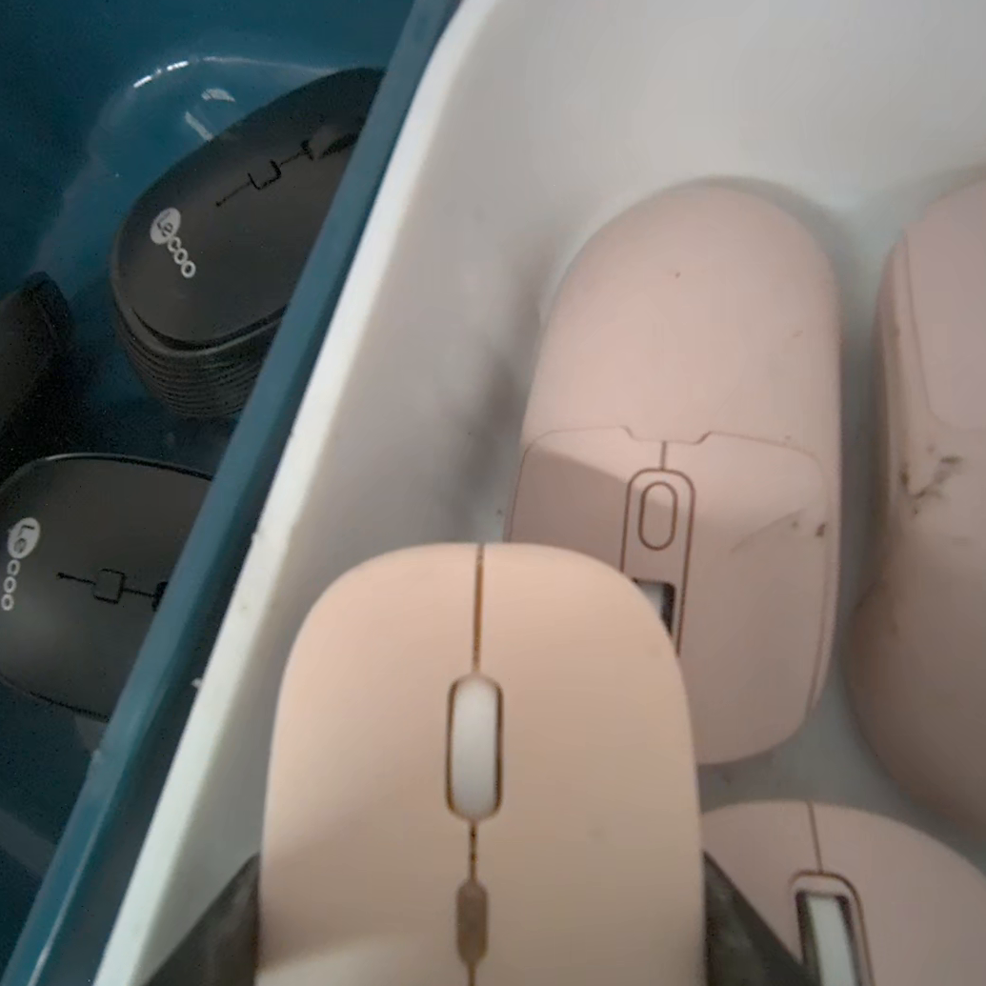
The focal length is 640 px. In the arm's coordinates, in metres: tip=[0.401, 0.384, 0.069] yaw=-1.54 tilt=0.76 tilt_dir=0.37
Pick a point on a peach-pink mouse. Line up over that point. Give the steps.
Peach-pink mouse: at (477, 752)
Spot straight below the gripper: (483, 891)
Gap right in the image ≈ 0.006 m
Gap up in the image ≈ 0.021 m
Image right, in the arm's axes = (cos(yaw), sin(yaw)) = (cos(-1.54), sin(-1.54)) = (0.031, -1.000)
Image up, in the arm's axes = (-sin(yaw), cos(yaw)) = (1.000, 0.031)
Move = gap right × image right + gap up × image up = 0.006 × (0.031, -1.000) + 0.021 × (1.000, 0.031) = (0.021, -0.005) m
New position = tip + move = (0.401, 0.384) + (0.021, -0.005) = (0.422, 0.379) m
Length of the move = √(0.021² + (-0.005)²) = 0.022 m
Lined up before moving (within 0.02 m)? 0.022 ≥ 0.02, so no
